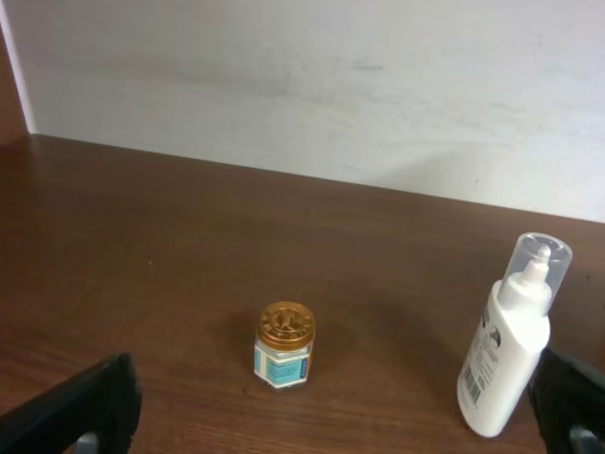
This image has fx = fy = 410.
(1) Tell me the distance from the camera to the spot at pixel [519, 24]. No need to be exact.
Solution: 49 cm
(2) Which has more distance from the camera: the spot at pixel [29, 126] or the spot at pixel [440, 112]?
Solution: the spot at pixel [29, 126]
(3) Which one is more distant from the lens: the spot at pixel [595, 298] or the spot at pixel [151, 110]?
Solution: the spot at pixel [151, 110]
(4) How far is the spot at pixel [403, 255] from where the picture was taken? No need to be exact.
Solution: 46 cm
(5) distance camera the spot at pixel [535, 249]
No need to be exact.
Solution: 23 cm
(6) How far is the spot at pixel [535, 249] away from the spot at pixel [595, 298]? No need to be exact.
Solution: 27 cm
